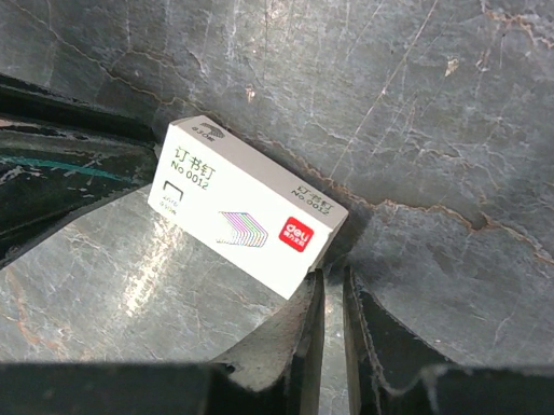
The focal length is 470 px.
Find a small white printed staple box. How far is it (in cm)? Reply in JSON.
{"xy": [224, 193], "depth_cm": 13.4}
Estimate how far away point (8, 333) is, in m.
0.233
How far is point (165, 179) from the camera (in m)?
0.138
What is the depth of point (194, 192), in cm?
13.7
